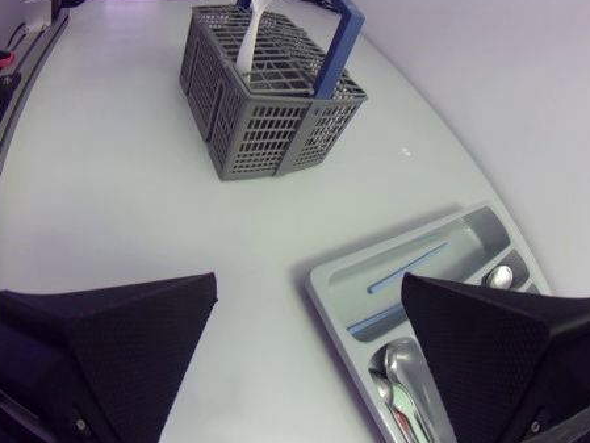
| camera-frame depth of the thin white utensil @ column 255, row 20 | 8.1 in |
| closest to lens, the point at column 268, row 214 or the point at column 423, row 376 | The point at column 423, row 376 |
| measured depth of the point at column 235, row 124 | 10.1 in |
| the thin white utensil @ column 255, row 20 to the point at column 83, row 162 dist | 9.0 in |
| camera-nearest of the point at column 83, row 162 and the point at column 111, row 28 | The point at column 83, row 162 |
